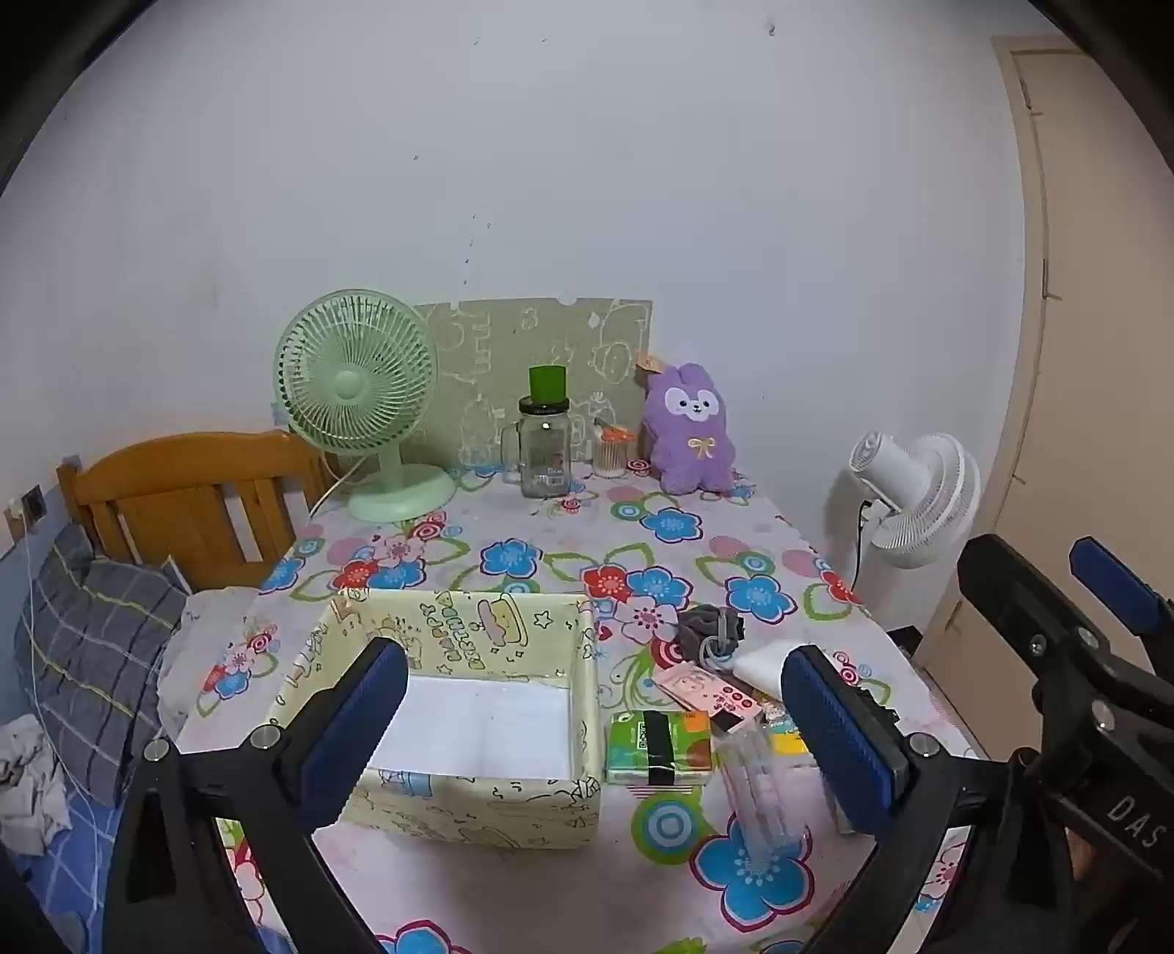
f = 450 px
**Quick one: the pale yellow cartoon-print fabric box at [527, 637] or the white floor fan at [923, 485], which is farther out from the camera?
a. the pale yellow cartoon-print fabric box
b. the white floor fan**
b

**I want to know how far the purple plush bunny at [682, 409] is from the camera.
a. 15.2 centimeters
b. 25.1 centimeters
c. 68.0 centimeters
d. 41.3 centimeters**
c

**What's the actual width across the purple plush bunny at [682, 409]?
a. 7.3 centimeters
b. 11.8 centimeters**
b

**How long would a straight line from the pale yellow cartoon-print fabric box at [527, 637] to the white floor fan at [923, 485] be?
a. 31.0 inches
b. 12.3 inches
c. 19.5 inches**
a

